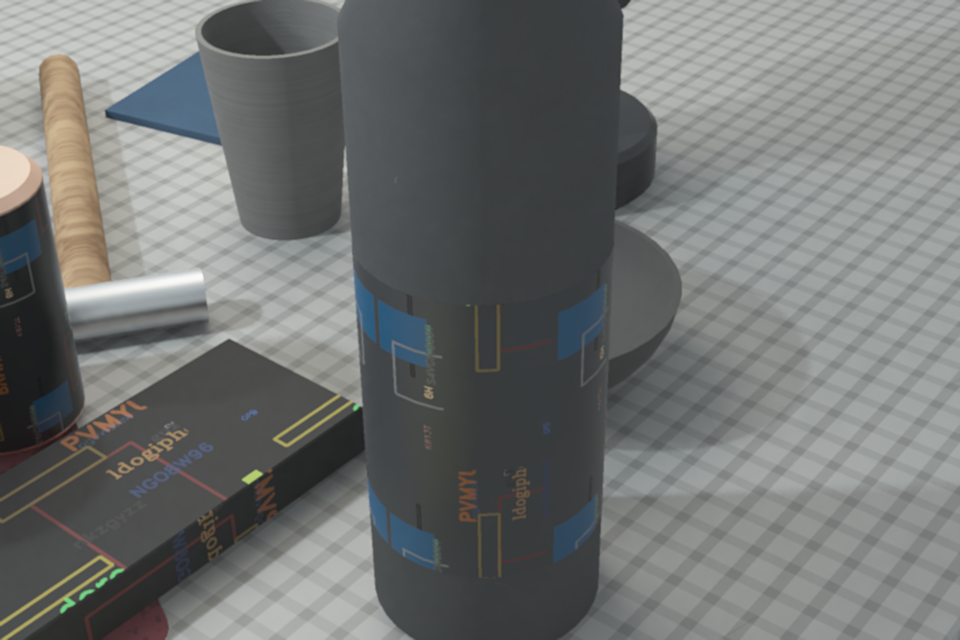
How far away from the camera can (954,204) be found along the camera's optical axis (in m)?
0.834

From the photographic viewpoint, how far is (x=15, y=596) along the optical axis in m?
0.553

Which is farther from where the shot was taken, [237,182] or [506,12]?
[237,182]

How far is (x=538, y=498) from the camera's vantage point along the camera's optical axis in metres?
0.522

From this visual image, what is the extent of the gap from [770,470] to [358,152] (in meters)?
0.267

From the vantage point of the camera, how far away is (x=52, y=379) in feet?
2.132

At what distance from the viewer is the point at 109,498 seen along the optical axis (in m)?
0.598

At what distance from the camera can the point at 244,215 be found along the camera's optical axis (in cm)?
81.2

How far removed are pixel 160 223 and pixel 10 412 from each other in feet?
0.678

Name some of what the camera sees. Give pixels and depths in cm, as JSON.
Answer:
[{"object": "hammer", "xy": [86, 235], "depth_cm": 76.6}]

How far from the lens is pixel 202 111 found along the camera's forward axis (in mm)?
929

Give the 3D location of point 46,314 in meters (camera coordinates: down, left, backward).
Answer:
(-0.002, 0.181, -0.635)

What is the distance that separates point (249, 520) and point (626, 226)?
0.236 meters

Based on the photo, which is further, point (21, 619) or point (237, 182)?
point (237, 182)

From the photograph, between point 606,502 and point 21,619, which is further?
point 606,502

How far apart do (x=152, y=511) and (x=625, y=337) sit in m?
0.239

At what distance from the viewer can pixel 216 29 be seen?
2.589 ft

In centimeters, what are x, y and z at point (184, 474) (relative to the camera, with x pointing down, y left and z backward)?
(6.2, 11.9, -61.0)
